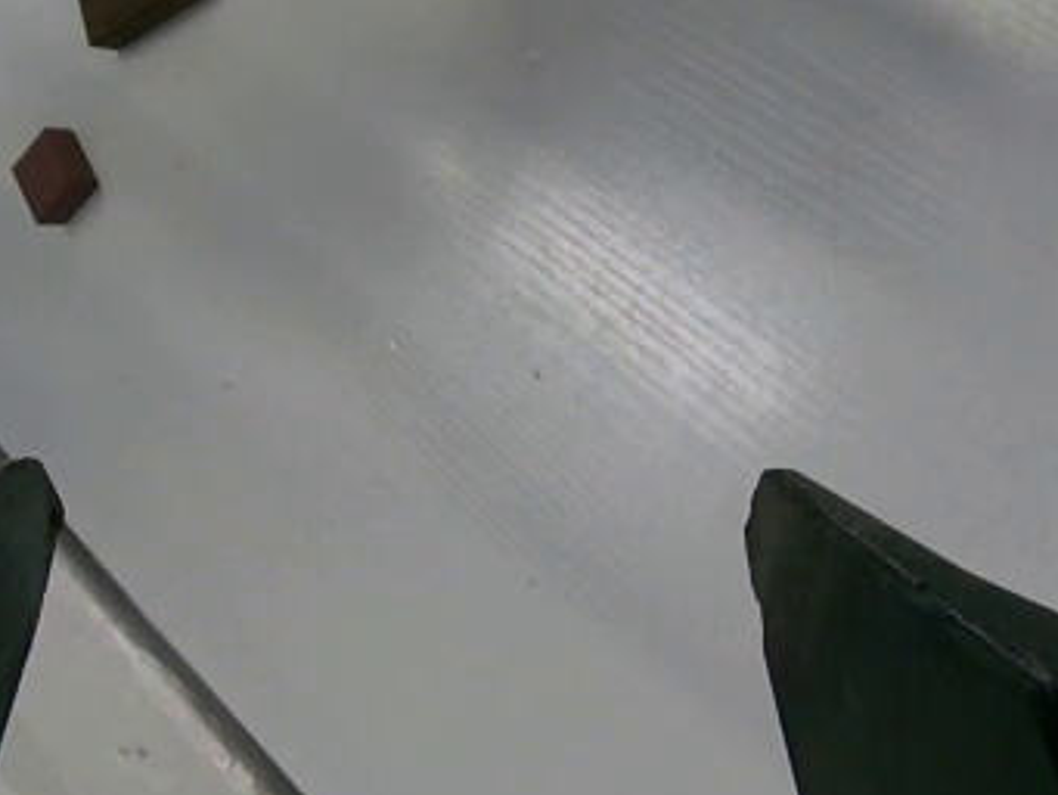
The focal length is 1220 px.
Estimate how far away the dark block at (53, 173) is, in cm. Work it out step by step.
Actual size ≈ 3.3 cm
Edges: (37, 140), (73, 213)
Size in pixels = √((73 − 37)² + (213 − 140)²) = 81 px
Distance from the camera = focal length × actual size ÷ size in pixels = 1220 × 3.3 ÷ 81 = 49.7 cm
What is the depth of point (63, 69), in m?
0.511
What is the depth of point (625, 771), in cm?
38.1
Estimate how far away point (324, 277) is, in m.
0.438
